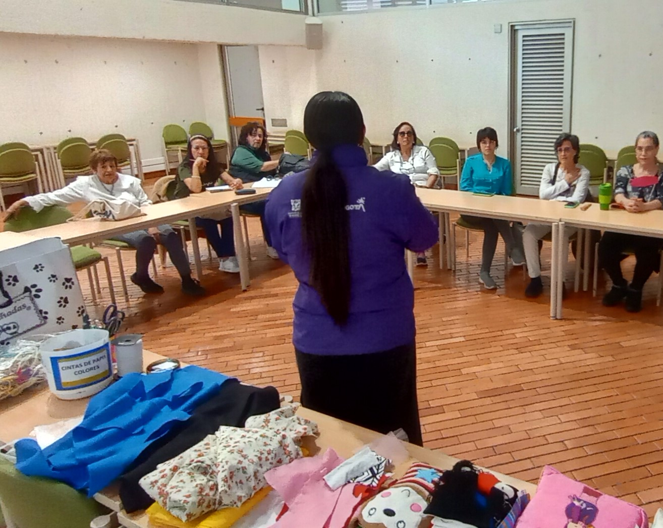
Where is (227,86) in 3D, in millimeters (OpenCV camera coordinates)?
(-1788, -3043, 10148)

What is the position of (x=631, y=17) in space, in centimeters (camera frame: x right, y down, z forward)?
(293, -240, 577)

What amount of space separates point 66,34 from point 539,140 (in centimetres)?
498

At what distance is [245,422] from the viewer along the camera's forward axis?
1.38 metres

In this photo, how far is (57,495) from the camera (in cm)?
123

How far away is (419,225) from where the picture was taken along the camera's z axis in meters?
1.57

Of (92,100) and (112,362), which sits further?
(92,100)

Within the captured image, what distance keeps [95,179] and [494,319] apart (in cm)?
293

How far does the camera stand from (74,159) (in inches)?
304

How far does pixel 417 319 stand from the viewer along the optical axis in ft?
12.6

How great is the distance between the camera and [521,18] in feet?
20.9

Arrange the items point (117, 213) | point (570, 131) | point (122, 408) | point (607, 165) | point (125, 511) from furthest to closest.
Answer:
point (570, 131) > point (607, 165) > point (117, 213) > point (122, 408) > point (125, 511)

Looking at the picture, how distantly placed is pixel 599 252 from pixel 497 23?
12.1 ft

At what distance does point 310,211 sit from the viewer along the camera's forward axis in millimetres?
1525

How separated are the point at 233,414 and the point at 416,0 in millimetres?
6923

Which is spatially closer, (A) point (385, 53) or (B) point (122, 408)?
(B) point (122, 408)

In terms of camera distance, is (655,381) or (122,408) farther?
(655,381)

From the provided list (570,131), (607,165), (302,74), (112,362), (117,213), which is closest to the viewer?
(112,362)

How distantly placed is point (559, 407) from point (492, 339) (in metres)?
0.76

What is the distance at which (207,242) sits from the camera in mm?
5371

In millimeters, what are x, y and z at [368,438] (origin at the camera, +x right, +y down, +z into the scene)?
(88, 411, 1396)

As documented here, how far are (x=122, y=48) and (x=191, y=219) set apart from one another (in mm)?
5701

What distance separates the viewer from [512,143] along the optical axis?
6.93 m
